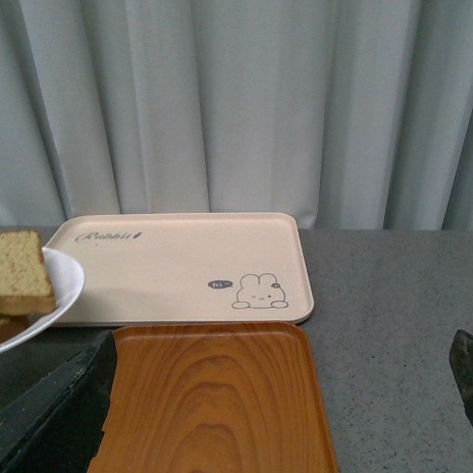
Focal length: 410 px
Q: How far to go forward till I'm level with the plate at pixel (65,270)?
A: 26.1 cm
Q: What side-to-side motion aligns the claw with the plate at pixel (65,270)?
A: left: 18.4 cm
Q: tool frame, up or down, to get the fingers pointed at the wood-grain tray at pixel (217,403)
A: down
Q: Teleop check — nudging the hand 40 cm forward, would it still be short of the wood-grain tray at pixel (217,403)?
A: nope
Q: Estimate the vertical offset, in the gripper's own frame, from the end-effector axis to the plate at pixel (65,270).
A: down: 15.0 cm
